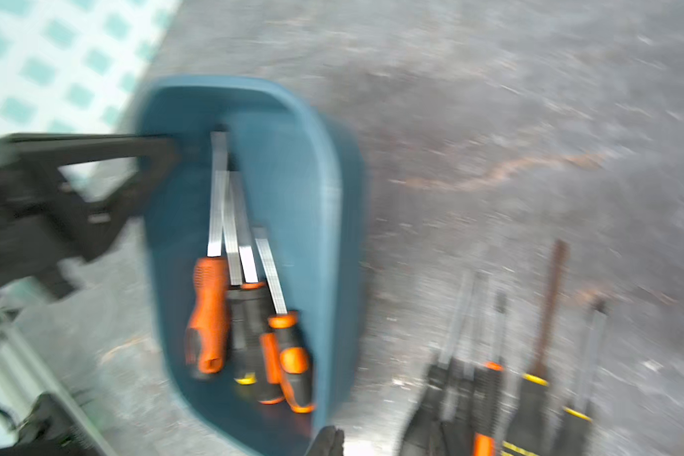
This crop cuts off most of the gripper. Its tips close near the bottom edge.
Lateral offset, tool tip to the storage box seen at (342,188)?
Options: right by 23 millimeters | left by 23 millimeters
left by 23 millimeters

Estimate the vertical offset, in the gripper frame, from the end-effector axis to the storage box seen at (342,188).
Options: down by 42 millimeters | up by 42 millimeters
up by 42 millimeters

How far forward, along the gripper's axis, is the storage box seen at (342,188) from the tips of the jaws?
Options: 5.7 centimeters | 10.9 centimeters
10.9 centimeters

